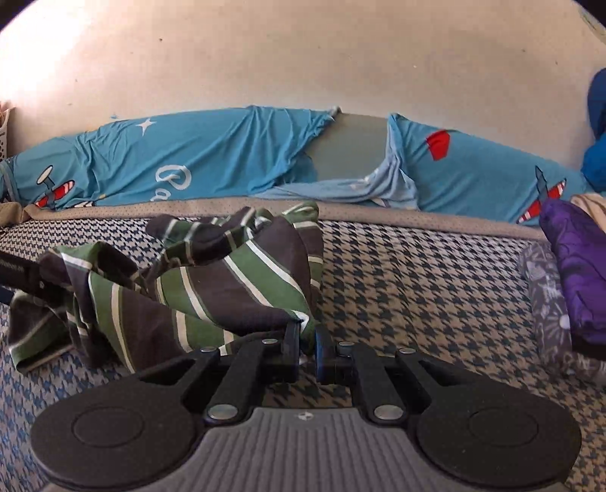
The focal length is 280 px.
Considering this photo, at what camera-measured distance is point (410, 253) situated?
38.1 centimetres

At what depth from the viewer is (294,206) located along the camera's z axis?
0.451 meters

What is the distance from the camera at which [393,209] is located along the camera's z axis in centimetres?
45.4

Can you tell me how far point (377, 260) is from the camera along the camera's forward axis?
366mm

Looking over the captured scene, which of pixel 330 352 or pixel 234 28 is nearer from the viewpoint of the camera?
pixel 330 352

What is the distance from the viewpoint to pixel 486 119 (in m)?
0.459

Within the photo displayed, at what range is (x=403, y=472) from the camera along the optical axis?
0.038m

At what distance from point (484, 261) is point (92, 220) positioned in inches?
28.31

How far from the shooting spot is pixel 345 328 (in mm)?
280

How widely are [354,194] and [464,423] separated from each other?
42.7 cm

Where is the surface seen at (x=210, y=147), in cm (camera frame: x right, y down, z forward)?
(-16.4, -20.0, 44.2)

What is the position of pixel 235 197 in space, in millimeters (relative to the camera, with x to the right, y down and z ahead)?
(-117, -111, 460)

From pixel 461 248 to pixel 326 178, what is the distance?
25.1cm

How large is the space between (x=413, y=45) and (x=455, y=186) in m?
0.300

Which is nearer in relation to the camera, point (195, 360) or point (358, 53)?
point (195, 360)

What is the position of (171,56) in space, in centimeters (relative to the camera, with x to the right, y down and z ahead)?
(-27.6, -42.7, 41.9)

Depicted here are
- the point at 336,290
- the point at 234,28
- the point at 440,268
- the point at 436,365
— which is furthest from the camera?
the point at 234,28

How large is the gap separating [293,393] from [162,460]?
199mm

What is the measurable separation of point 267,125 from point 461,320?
413 millimetres

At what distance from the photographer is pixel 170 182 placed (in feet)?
1.518

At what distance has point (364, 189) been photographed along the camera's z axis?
44.9 cm

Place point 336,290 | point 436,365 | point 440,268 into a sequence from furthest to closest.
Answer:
point 440,268
point 336,290
point 436,365

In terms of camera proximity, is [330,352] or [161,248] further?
[161,248]
